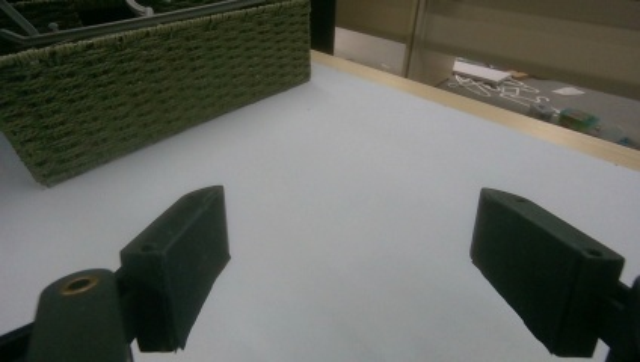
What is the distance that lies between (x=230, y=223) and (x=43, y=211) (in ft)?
0.567

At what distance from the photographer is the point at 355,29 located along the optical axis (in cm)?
190.8

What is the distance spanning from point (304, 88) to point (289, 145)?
161mm

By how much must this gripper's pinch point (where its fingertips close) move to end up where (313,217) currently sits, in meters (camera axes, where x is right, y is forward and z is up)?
(-0.014, 0.175, -0.026)

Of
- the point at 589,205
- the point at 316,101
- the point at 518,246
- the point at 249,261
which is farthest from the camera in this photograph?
the point at 316,101

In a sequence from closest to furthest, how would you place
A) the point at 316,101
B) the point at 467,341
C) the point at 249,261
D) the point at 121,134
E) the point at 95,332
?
the point at 95,332, the point at 467,341, the point at 249,261, the point at 121,134, the point at 316,101

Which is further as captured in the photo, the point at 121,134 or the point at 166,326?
the point at 121,134

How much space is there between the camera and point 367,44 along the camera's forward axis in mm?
2283

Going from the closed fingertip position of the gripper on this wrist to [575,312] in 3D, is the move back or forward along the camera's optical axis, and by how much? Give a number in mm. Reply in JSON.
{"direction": "back", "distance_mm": 44}

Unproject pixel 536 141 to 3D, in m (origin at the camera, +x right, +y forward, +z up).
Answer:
(0.256, 0.384, 0.047)

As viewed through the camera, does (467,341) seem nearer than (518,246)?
No

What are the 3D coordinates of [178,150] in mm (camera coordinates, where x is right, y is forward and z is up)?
(-159, 370, 35)

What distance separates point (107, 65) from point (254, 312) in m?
0.273

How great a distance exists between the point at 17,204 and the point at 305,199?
0.874 feet

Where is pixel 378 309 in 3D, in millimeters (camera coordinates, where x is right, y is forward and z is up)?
(39, 220, -87)

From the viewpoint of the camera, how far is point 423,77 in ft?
6.370

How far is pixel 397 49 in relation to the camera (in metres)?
2.114

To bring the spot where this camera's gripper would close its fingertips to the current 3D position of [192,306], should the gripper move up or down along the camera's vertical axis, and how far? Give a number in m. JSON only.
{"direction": "down", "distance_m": 0.023}

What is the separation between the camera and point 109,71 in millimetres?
317

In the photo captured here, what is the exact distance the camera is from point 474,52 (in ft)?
5.054

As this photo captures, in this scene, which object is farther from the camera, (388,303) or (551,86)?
(551,86)

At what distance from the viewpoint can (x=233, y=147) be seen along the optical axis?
37.6 cm

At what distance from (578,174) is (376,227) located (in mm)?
228

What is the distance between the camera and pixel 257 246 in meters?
0.263

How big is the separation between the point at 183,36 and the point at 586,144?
0.500 metres

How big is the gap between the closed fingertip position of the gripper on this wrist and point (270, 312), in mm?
140

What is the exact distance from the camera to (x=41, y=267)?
24.7 centimetres
